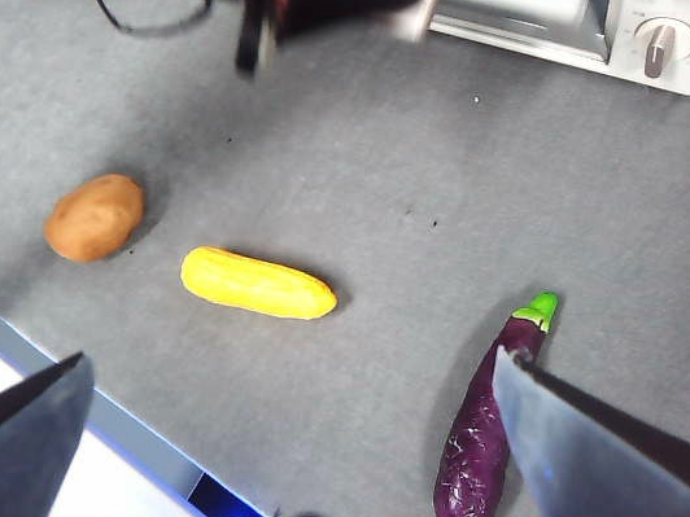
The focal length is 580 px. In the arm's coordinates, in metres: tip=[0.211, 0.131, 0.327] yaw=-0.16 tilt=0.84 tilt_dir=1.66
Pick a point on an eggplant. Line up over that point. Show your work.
Eggplant: at (475, 455)
Where the gripper would land: (424, 485)
Gap right in the picture ≈ 0.035 m
Gap up in the picture ≈ 0.015 m
Picture right, in the arm's axes = (cos(yaw), sin(yaw)) = (cos(-0.16), sin(-0.16)) = (0.987, -0.159)
Picture up, in the arm's axes = (-sin(yaw), cos(yaw)) = (0.159, 0.987)
Move = gap right · picture right + gap up · picture up = 0.035 · (0.987, -0.159) + 0.015 · (0.159, 0.987) = (0.037, 0.009) m
Target = tip + move = (0.211, 0.131) + (0.037, 0.009) = (0.248, 0.140) m
Distance to move = √(0.037² + 0.009²) = 0.038 m
Already lined up (within 0.02 m)? 0.038 ≥ 0.02, so no
